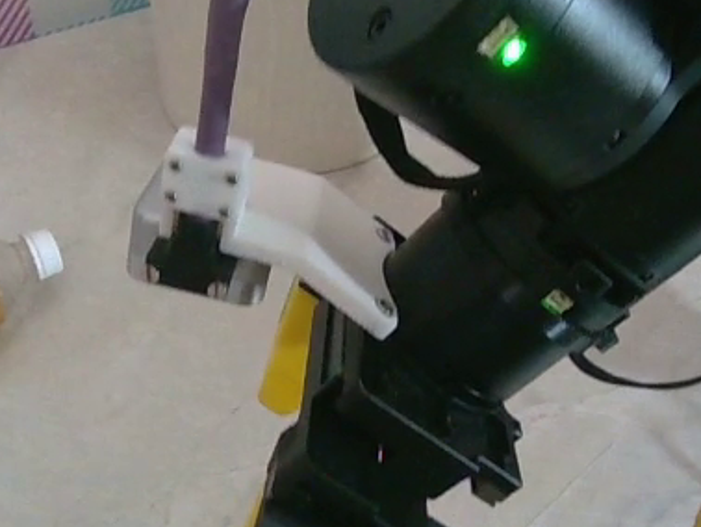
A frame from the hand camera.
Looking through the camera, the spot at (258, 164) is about 21 centimetres away.
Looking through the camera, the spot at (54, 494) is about 38 centimetres away.
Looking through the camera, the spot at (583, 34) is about 13 centimetres away.
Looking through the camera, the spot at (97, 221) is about 53 centimetres away.
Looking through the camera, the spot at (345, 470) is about 18 centimetres away.
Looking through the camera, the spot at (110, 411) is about 42 centimetres away.
